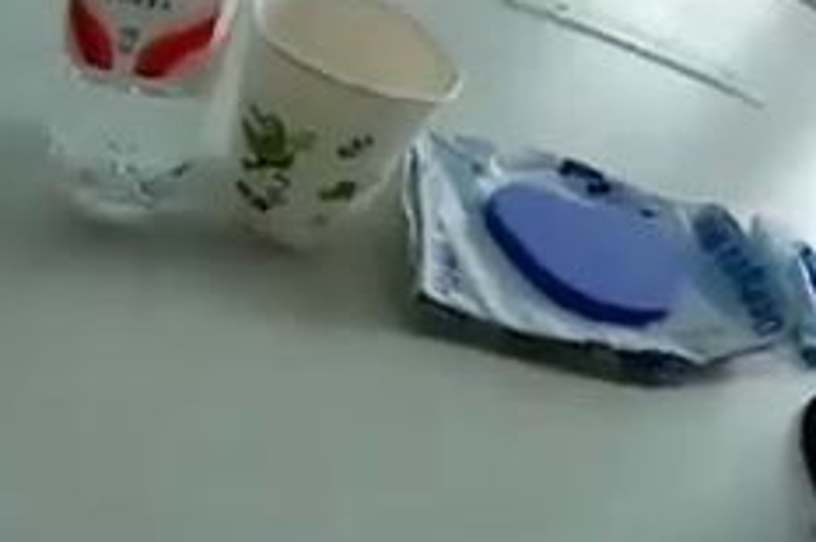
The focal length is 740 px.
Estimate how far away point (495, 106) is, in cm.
40.7
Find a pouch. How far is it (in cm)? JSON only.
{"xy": [604, 246], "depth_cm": 33.1}
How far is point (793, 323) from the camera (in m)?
0.327
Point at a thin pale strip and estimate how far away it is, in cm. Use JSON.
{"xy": [621, 29], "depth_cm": 59.6}
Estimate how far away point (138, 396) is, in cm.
20.8
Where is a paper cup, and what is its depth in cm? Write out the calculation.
Pixel: (327, 113)
Edge pixels: (238, 102), (418, 132)
Size in the image = sqrt((418 - 238)**2 + (132 - 102)**2) = 182 px
Real size ~ 5.9 cm
Distance from the camera = focal length * real size / size in the image = 740 * 5.9 / 182 = 24.0 cm
